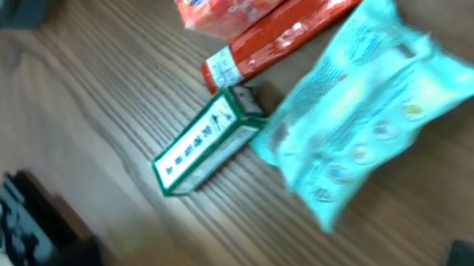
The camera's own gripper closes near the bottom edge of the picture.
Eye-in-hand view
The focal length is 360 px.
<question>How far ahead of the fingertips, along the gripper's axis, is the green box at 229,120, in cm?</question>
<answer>roughly 14.7 cm</answer>
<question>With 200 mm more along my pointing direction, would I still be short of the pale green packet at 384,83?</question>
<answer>no</answer>
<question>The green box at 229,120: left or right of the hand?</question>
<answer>left</answer>
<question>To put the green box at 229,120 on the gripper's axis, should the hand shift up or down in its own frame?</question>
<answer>down</answer>
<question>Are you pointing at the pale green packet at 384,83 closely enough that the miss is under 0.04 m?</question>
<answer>no</answer>
